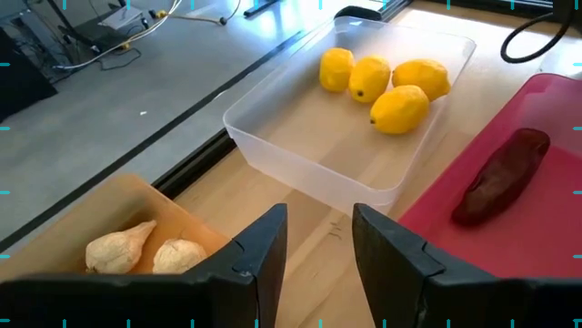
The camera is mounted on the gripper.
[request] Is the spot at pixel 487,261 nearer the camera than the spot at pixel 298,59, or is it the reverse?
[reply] The spot at pixel 487,261 is in front.
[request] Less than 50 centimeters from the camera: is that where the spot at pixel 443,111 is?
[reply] Yep.
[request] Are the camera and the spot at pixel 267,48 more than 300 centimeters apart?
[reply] Nope.
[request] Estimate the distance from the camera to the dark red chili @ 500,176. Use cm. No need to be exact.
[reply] Roughly 26 centimeters.
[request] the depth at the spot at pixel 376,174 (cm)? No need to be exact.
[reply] About 31 centimeters.
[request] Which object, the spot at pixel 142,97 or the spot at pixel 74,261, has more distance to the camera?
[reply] That would be the spot at pixel 142,97.
